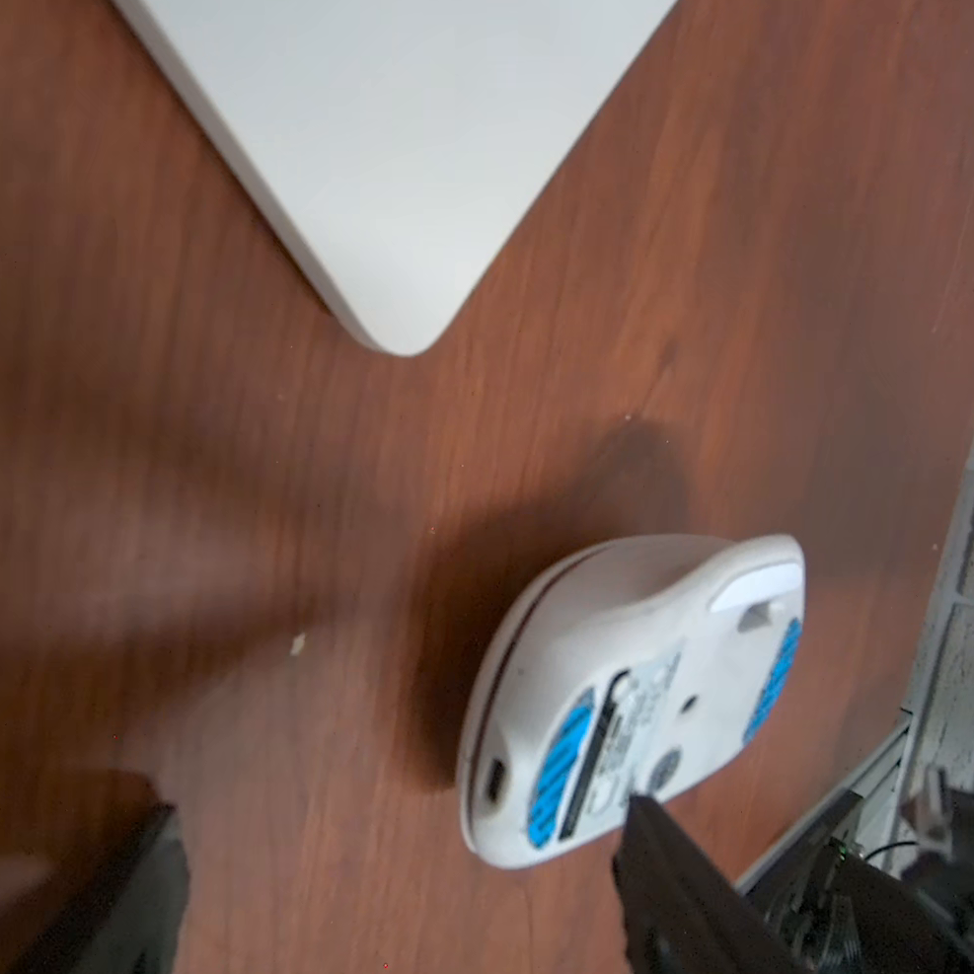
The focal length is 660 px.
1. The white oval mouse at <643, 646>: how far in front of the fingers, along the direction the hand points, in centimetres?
About 3.5 centimetres along the axis.
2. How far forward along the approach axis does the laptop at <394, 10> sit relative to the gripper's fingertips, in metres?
Roughly 0.043 metres.
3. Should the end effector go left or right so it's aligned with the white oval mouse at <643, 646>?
Going by the photo, right.
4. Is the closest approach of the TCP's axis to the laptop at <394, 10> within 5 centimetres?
No
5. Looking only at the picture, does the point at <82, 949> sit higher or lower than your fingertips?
The point at <82, 949> is lower in the picture.
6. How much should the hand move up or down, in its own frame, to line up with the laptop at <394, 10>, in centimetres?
You'd move 9.6 centimetres up.
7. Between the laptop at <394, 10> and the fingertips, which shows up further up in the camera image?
In the camera image, the laptop at <394, 10> appears further up.
